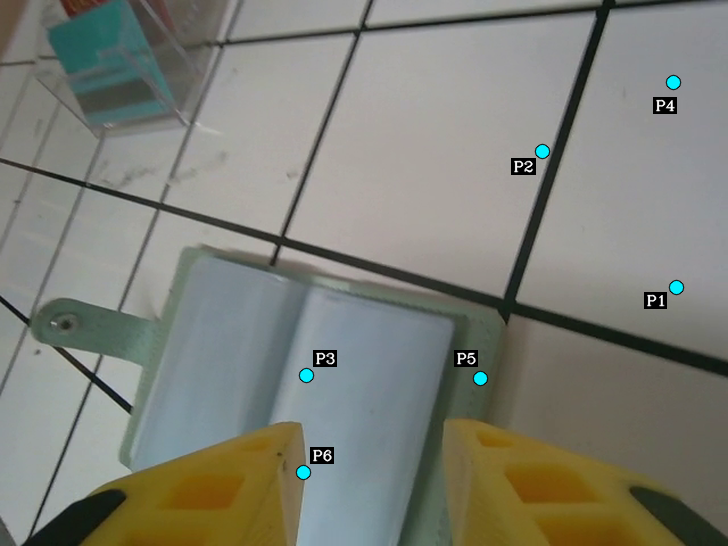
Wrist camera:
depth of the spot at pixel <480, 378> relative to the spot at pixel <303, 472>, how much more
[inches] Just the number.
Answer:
1.4
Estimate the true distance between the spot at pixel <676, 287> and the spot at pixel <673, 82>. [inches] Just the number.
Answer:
2.3
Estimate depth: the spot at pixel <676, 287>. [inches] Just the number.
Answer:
4.4
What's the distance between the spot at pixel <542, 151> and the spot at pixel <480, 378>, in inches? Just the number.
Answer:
2.9
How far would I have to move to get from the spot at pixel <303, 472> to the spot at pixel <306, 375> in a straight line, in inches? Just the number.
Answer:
2.5
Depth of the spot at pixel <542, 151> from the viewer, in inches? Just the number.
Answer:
5.5
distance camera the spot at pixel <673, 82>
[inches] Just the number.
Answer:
4.9
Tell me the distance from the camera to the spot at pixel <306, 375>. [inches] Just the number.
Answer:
6.1
